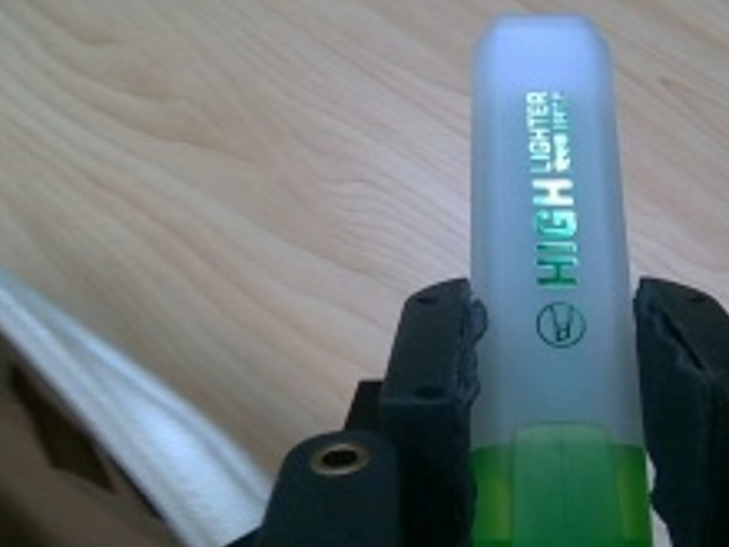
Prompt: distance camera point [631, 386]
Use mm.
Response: About 79 mm

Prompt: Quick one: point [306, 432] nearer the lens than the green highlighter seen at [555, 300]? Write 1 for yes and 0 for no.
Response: 0

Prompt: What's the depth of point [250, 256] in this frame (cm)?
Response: About 28.9 cm

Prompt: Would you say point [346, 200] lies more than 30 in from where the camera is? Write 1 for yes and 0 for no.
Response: 0

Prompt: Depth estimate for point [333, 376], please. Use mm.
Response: About 256 mm

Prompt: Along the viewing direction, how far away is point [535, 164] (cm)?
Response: About 9.5 cm

